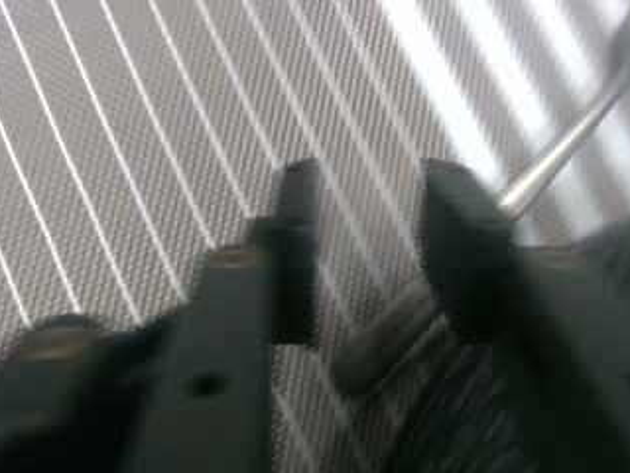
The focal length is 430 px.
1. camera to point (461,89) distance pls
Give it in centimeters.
12.6 cm
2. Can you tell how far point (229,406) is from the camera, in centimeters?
5.0 cm
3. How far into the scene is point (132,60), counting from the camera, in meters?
0.123 m
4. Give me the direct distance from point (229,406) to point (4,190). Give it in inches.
4.0 in
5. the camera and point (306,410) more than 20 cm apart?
no
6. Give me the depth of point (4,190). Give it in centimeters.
11.7 cm
